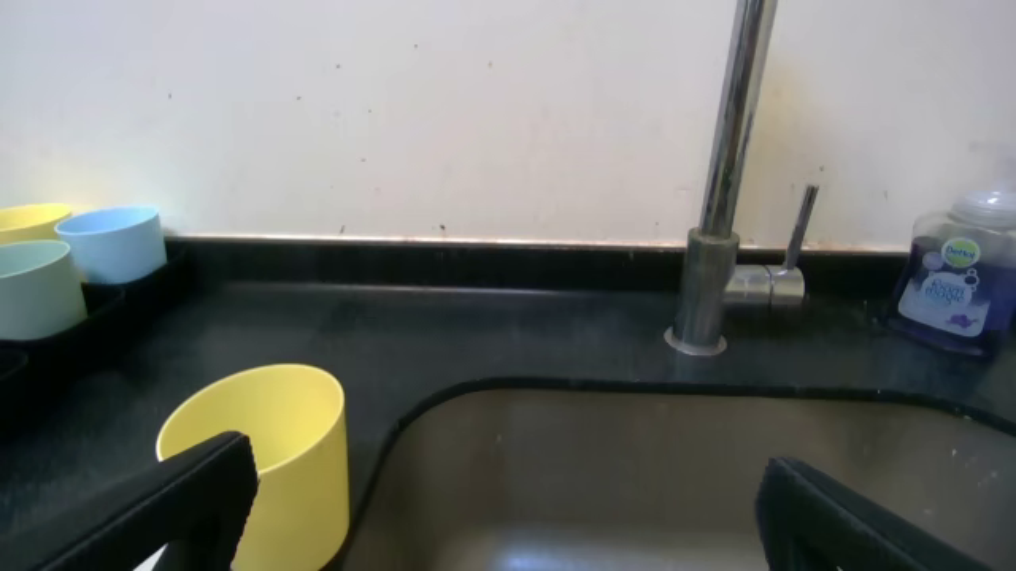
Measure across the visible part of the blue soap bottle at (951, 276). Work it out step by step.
True size ≈ 12.7 cm
Opposite edges: (951, 206), (951, 349)
Apparent size = 349 − 206 = 143 px
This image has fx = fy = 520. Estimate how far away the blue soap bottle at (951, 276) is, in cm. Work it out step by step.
Distance = focal length × true size / apparent size = 520 × 12.7 / 143 = 46.2 cm
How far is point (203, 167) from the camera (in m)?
0.525
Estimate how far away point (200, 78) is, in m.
0.488
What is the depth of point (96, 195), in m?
0.544
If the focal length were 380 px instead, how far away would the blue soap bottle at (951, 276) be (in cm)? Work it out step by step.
Distance = focal length × true size / apparent size = 380 × 12.7 / 143 = 33.7 cm
